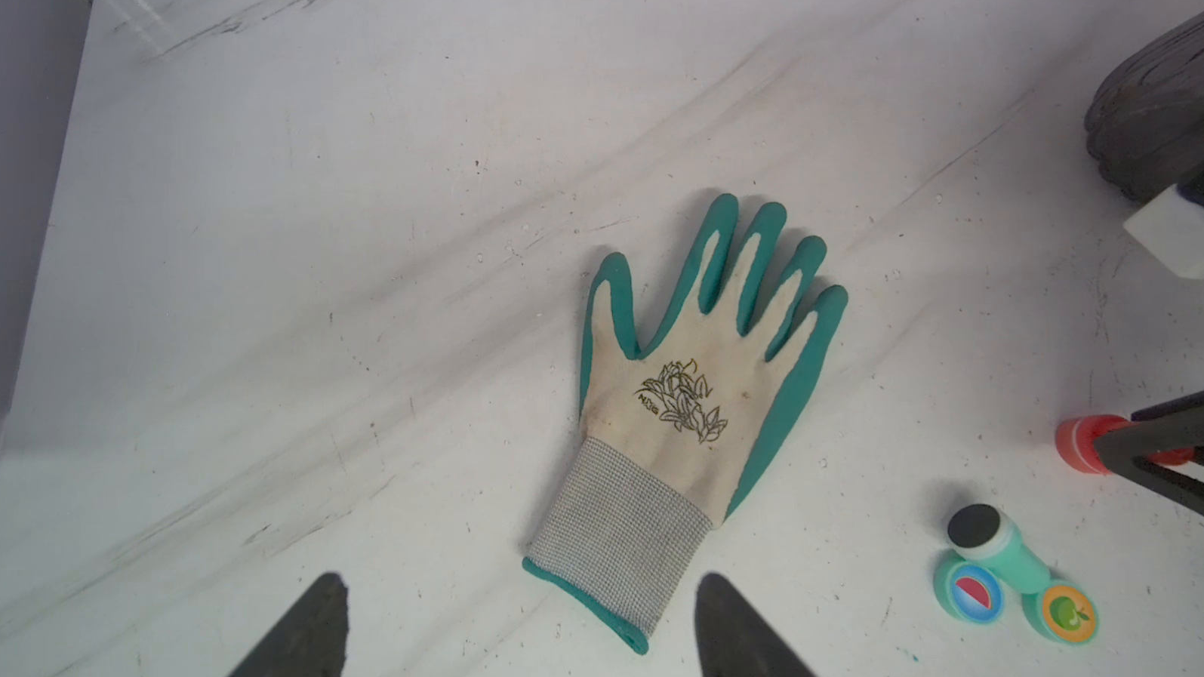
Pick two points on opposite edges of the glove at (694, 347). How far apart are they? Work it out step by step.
Real size ≈ 22.3 cm
Edge pixels: (547, 579), (783, 209)
Apparent size = √((783 − 547)² + (579 − 209)²) = 439 px
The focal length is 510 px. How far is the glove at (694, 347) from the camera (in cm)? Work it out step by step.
Depth = focal length × real size / apparent size = 510 × 22.3 / 439 = 25.9 cm
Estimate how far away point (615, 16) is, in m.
0.352
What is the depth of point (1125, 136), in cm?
27.5
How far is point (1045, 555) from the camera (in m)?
0.246
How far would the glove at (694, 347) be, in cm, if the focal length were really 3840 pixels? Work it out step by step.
Depth = focal length × real size / apparent size = 3840 × 22.3 / 439 = 195.1 cm
